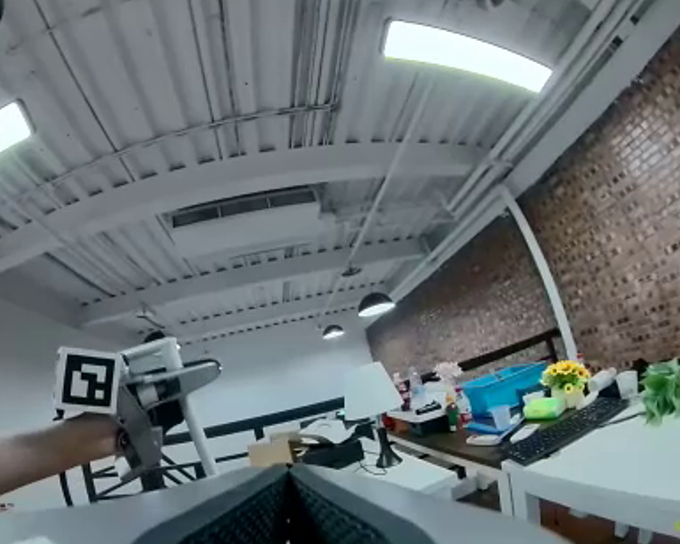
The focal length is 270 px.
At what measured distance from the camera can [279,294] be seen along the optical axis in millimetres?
4918

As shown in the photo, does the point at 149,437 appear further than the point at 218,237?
No

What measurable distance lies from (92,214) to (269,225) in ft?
5.240

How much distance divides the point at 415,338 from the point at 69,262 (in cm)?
569.0

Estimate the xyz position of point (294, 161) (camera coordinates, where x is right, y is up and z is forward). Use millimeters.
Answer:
(-360, 933, 2211)

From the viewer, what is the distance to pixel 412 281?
494.0 cm

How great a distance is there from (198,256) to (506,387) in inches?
135.15

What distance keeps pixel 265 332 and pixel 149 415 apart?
5120 millimetres

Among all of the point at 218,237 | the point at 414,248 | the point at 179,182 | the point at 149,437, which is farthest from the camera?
the point at 414,248

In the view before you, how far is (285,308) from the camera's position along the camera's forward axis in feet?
16.851

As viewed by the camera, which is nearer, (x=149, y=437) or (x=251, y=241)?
(x=149, y=437)

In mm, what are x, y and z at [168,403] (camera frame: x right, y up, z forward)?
(-227, -170, 279)

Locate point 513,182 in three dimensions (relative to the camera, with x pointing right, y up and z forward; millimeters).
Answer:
(1893, 1026, 2790)

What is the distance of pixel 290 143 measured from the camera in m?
2.262

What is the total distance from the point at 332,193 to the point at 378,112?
3.318ft

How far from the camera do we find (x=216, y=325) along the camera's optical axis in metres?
4.685

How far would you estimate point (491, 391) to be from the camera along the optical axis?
1081 millimetres

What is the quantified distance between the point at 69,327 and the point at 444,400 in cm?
453.9

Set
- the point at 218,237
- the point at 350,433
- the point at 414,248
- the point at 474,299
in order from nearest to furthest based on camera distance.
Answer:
1. the point at 350,433
2. the point at 218,237
3. the point at 474,299
4. the point at 414,248

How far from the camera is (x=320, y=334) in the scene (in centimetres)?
535.1

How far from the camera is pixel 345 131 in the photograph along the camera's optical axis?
2.317m

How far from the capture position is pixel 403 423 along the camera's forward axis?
125.4 centimetres

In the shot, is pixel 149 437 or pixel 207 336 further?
pixel 207 336
